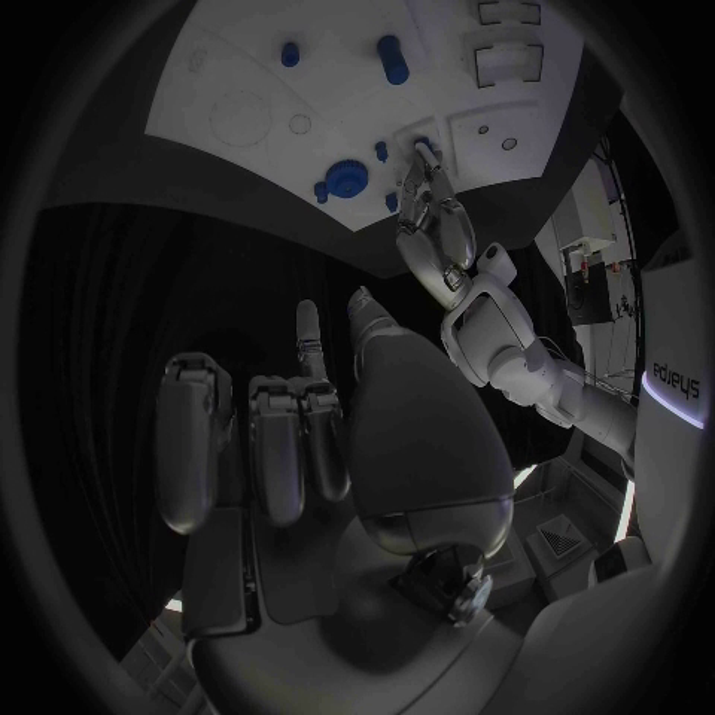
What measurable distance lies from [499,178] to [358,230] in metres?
0.305

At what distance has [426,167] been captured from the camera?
0.183 meters

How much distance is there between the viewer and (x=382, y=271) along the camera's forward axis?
0.783 m

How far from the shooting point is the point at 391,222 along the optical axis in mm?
404

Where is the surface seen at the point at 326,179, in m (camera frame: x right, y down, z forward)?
(-0.036, -0.196, 0.234)

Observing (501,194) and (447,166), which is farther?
(501,194)

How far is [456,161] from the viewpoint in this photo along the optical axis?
8.26 inches

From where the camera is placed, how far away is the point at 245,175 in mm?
199

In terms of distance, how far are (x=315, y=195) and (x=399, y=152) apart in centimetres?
14.2

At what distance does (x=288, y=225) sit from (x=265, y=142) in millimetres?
197

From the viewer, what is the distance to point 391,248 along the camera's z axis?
21.73 inches

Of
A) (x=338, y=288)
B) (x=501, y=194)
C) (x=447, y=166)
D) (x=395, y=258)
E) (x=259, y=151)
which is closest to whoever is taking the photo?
(x=259, y=151)

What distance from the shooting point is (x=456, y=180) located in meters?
0.258

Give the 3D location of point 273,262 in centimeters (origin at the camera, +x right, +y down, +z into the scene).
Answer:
(-30.7, -29.1, 70.6)

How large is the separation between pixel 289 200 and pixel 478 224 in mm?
446

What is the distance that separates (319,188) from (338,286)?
2.592ft

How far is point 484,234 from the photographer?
0.458 meters

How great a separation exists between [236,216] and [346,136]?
8.57 inches

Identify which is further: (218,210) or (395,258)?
(395,258)

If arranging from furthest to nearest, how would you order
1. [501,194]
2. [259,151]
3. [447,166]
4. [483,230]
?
[483,230] → [501,194] → [447,166] → [259,151]

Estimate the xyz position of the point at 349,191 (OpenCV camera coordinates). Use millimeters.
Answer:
(-5, -192, 253)

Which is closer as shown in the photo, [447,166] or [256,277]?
[447,166]

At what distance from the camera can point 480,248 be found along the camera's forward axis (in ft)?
1.770
